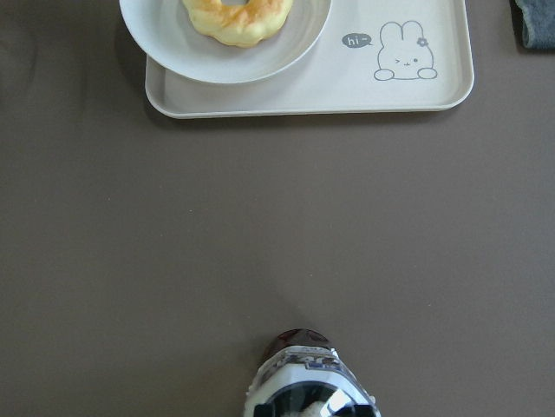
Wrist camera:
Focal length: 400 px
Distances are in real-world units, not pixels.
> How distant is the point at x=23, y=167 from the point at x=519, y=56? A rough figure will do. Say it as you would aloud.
Nineteen inches
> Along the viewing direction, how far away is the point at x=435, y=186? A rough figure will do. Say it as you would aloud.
Fourteen inches
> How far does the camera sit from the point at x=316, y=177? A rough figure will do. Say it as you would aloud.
Fifteen inches
